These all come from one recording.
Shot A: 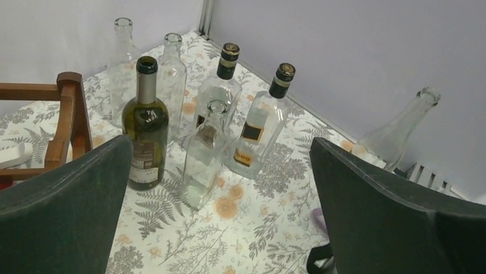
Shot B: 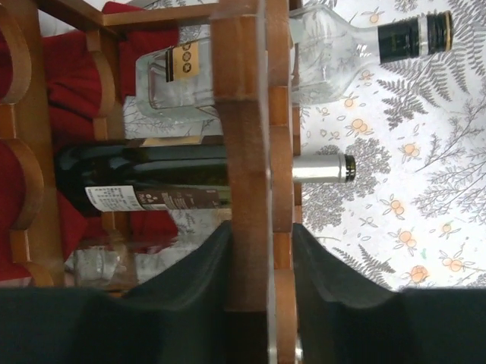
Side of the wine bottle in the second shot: left.
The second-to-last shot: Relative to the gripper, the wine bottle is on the left.
